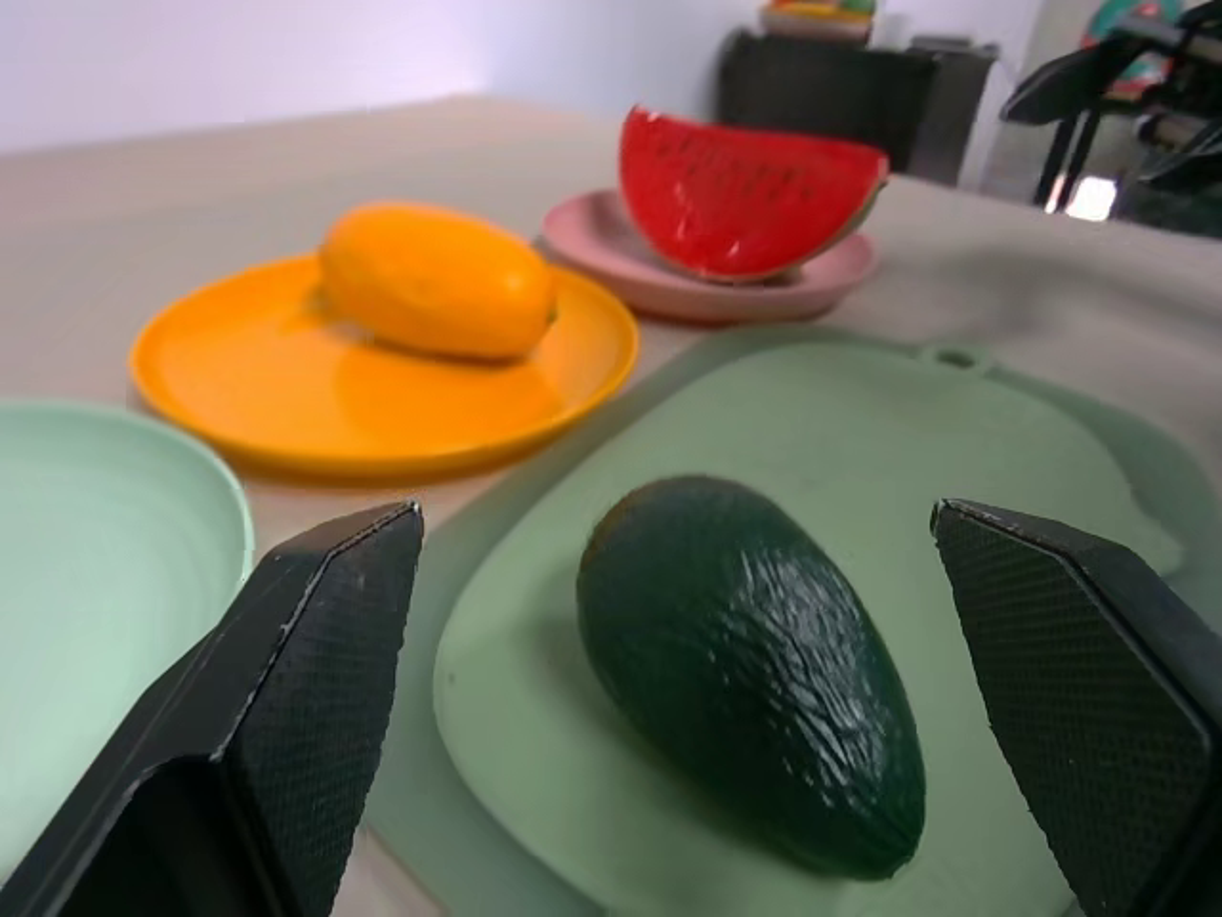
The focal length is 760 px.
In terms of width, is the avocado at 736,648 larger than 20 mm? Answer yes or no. Yes
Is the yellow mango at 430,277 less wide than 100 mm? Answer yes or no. Yes
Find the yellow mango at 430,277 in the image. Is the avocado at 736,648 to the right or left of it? right
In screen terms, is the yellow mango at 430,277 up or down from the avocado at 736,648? up
